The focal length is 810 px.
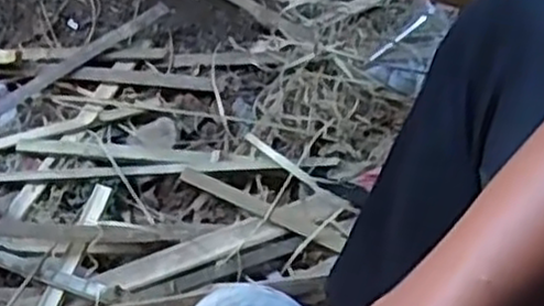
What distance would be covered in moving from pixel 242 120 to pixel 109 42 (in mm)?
212

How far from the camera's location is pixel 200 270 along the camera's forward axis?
2.849ft

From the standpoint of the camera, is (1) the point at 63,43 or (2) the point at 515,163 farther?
(1) the point at 63,43

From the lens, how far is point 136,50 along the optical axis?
1.05 metres

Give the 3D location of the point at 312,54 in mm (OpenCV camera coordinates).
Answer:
(48, -120, 1021)

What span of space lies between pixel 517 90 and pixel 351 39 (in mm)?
612

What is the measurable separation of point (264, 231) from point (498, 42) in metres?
0.44

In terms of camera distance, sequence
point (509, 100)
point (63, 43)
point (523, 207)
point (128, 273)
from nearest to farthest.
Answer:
point (523, 207) < point (509, 100) < point (128, 273) < point (63, 43)

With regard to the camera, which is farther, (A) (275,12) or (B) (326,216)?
(A) (275,12)

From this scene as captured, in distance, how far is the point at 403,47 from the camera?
1.03 m

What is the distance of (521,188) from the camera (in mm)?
386

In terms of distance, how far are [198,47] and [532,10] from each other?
0.62 m

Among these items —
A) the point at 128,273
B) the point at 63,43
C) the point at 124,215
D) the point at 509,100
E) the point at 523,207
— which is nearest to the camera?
the point at 523,207

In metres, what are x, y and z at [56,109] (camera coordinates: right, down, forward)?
(-0.273, -0.055, 1.009)

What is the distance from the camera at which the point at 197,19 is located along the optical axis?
1.10m

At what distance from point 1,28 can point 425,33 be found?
1.833 ft

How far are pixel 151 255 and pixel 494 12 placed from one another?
48.9cm

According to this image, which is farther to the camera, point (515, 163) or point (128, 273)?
point (128, 273)

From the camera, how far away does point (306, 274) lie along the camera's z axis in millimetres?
869

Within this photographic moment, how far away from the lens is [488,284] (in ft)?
1.16

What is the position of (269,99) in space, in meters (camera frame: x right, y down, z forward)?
(-0.005, -0.066, 1.021)

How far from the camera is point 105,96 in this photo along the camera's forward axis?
1.02m

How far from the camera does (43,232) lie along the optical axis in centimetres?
81.4
